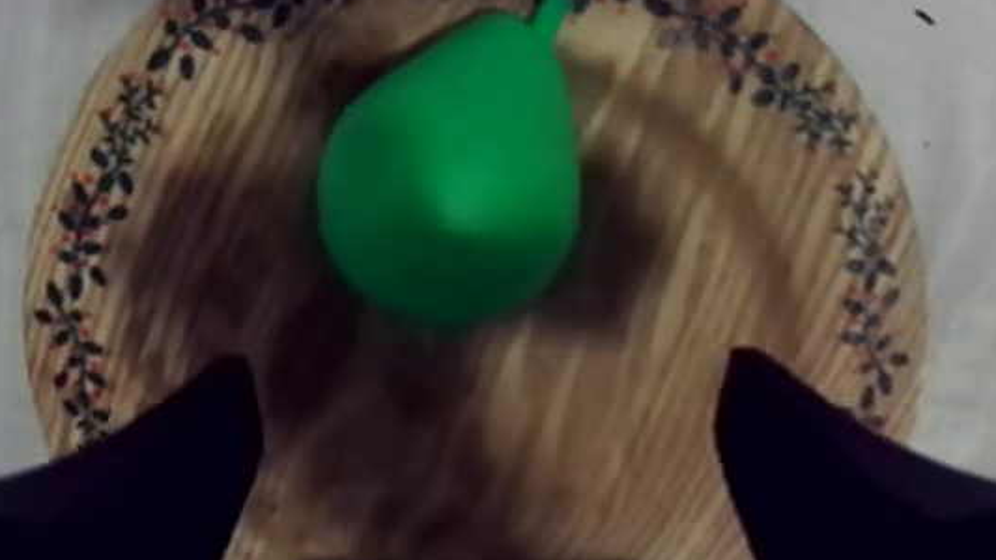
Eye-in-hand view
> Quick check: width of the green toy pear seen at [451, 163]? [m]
0.063 meters.
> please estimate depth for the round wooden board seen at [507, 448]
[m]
0.226 meters.
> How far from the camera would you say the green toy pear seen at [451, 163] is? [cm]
16.2 centimeters.
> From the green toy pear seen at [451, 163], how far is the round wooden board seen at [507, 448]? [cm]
10.8 centimeters.
